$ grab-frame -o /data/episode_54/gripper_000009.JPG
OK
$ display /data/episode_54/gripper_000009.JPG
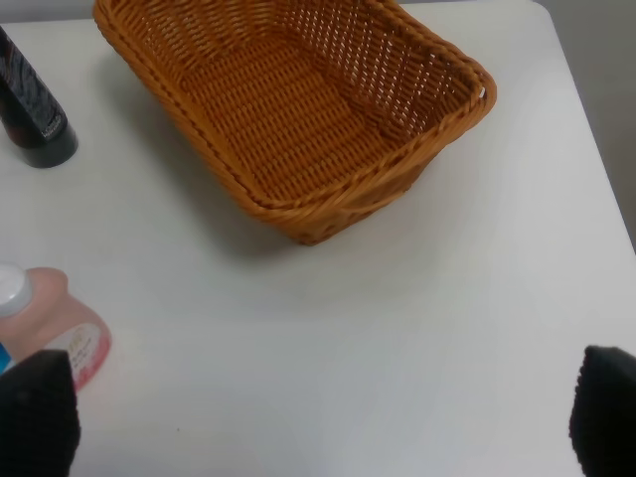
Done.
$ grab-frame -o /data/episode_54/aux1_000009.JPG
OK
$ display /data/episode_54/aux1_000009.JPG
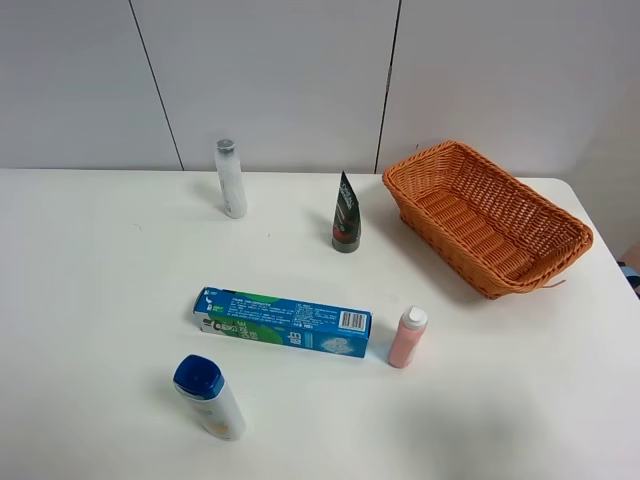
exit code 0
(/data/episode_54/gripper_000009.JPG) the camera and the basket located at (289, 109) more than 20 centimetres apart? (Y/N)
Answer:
Y
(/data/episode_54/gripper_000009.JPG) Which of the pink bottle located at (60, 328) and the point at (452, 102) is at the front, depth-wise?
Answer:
the pink bottle located at (60, 328)
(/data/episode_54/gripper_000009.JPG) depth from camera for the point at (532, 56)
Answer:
60.2 centimetres
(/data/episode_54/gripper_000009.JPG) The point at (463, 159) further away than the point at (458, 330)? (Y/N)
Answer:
Y
